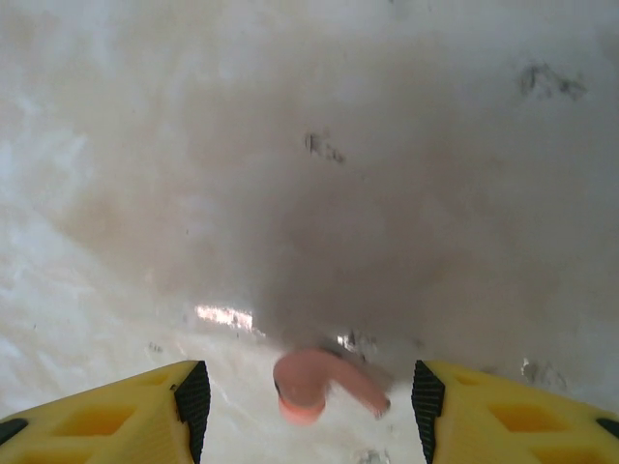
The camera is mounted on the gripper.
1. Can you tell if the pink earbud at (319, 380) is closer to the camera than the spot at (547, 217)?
no
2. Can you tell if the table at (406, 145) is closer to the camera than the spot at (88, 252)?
yes
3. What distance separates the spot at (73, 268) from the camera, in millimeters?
128 mm
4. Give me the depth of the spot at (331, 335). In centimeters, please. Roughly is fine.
11 cm
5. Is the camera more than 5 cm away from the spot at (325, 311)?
yes
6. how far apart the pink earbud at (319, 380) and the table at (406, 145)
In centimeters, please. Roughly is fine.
7 cm
